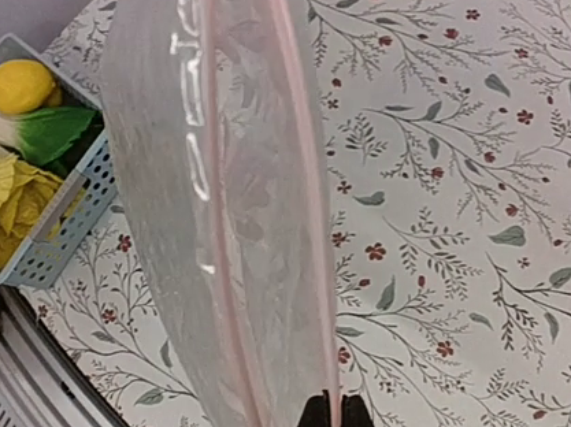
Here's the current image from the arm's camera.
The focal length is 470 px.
Operator: What's the camera's distance to the surface at <364, 361>?
Robot: 14.9 inches
Operator: distance camera the surface at <447, 312>
Robot: 14.7 inches
Operator: What is the distance between the camera and the surface at <66, 25>?
Robot: 26.5 inches
Operator: How much distance separates the camera from the surface at <455, 307>?
Robot: 14.7 inches
Operator: Under 20 inches from the camera, the surface at <362, 329>? (yes/no)
Robot: Yes
Operator: What's the range from the camera to the surface at <59, 58>?
Robot: 23.5 inches
